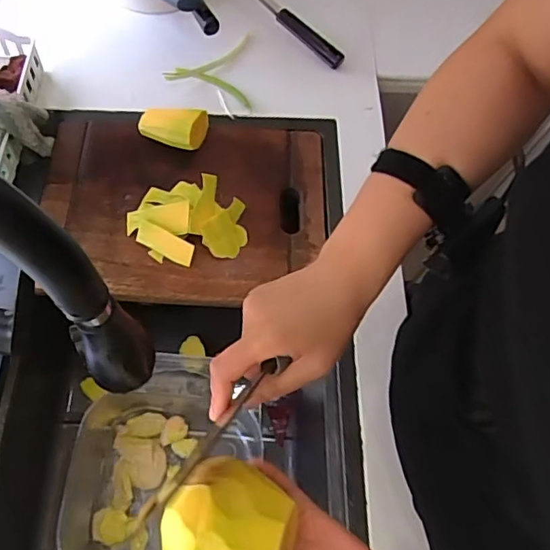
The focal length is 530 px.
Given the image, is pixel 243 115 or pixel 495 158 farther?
pixel 243 115

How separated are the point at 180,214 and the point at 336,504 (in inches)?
14.04

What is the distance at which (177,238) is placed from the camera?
0.626 meters

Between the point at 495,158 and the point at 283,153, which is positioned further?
the point at 283,153

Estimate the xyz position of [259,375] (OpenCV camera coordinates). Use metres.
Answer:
(-0.016, 0.073, 0.404)

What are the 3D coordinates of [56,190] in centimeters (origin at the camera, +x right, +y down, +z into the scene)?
(-29.0, -11.4, 65.2)

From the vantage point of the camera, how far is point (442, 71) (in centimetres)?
42.5

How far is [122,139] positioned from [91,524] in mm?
502

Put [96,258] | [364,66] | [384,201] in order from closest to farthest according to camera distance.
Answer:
[384,201] < [96,258] < [364,66]

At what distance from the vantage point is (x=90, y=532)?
658 mm

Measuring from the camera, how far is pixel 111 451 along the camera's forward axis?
704 mm

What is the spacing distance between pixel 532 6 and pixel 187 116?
1.314ft

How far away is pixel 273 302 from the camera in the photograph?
0.402 meters

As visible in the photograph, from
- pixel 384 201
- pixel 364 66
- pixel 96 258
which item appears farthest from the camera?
pixel 364 66

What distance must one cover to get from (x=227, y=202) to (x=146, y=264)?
134mm

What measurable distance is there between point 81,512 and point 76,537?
3.1cm

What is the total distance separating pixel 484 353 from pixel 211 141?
447mm

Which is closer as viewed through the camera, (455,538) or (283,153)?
(455,538)

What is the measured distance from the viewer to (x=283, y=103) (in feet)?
2.475

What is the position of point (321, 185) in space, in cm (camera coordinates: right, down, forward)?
(5.3, -12.1, 70.6)

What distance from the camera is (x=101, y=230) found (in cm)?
63.2

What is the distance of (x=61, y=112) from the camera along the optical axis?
2.334ft

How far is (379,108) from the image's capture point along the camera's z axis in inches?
30.71
